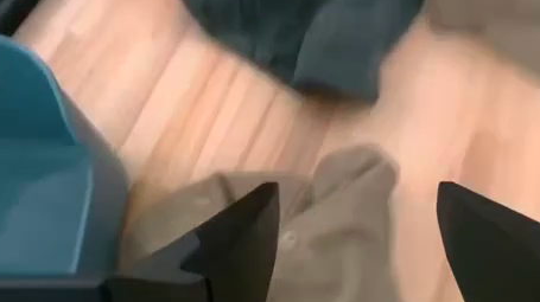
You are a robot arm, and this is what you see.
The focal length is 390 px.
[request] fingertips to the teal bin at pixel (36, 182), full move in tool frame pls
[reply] Left by 8.5 inches, down by 2.7 inches, forward by 5.7 inches
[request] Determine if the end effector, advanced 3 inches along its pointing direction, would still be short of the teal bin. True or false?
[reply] True
